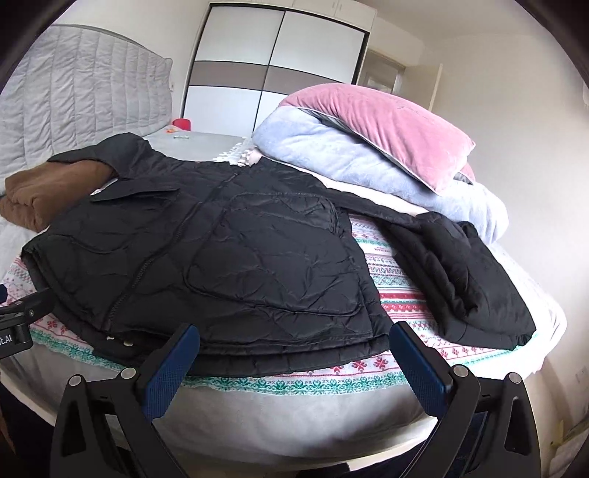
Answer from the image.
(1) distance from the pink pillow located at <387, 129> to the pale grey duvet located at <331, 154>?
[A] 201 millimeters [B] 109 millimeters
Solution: A
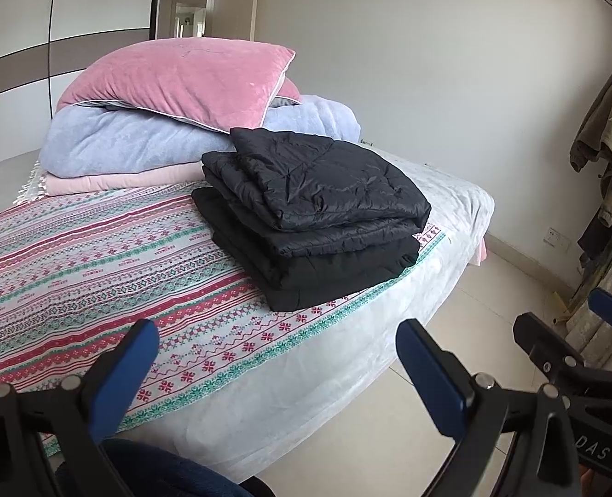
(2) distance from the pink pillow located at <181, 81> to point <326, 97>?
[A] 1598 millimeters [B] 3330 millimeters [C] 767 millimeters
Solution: A
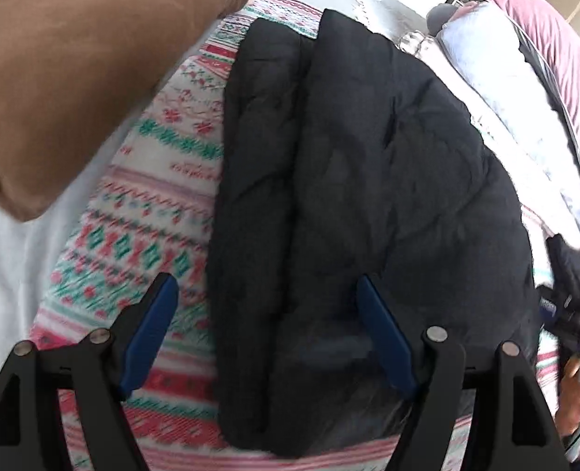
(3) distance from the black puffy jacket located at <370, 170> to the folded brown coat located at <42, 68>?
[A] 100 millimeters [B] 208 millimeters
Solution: B
